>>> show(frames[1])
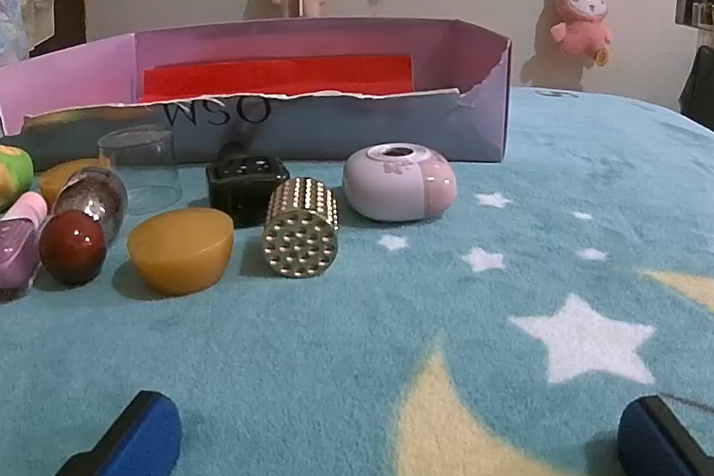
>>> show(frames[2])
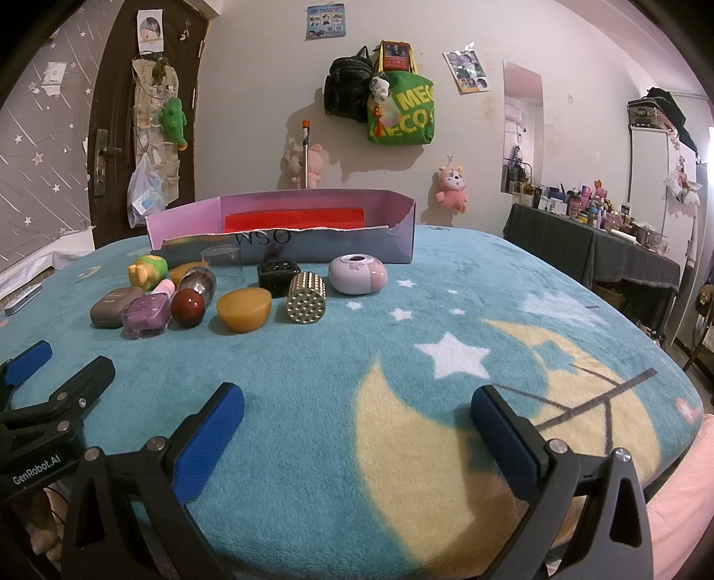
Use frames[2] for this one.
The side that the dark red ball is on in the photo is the left.
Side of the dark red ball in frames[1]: left.
